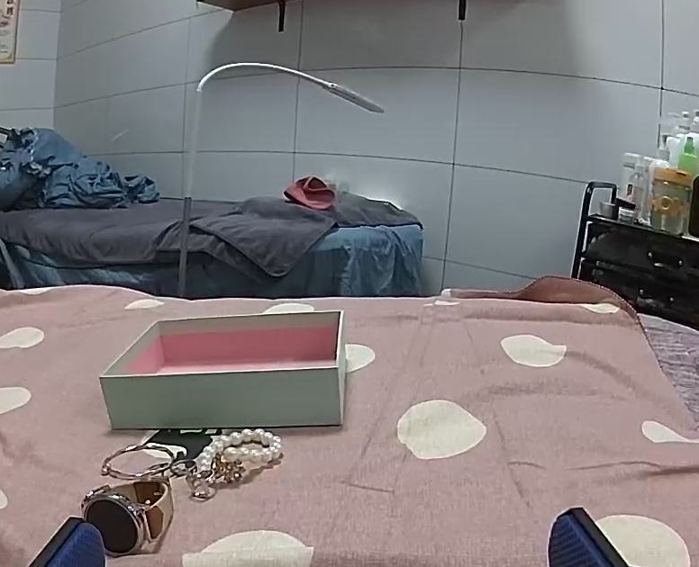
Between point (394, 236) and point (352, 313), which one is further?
point (394, 236)

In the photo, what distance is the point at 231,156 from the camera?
6.853 ft

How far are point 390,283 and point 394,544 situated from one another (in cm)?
109.9

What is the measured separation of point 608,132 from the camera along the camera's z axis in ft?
4.473

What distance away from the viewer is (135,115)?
237.0 cm

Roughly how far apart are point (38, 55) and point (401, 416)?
3.163 meters

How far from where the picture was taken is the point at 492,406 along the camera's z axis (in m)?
0.431

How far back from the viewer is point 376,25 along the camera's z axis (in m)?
1.675

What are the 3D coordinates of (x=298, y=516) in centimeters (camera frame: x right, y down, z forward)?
(-3.0, 13.6, 30.3)

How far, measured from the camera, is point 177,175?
89.32 inches

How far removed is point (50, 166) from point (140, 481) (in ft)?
6.652

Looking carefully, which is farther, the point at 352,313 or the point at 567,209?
the point at 567,209

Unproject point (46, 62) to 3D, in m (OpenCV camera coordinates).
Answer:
(-1.700, -1.331, 2.656)

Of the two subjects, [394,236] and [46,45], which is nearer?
[394,236]

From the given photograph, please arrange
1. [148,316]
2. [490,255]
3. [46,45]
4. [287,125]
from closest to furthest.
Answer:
[148,316] < [490,255] < [287,125] < [46,45]

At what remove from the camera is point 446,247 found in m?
1.689

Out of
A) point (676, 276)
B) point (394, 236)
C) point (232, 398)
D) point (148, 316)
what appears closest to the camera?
point (232, 398)

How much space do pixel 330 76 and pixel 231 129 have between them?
1.591ft

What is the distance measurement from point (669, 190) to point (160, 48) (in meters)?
2.125

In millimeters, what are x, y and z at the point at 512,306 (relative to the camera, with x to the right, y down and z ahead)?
(206, 26, 678)

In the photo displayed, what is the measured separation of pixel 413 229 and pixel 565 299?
0.793m

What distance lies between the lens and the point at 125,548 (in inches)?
10.37

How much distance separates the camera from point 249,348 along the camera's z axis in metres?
0.562
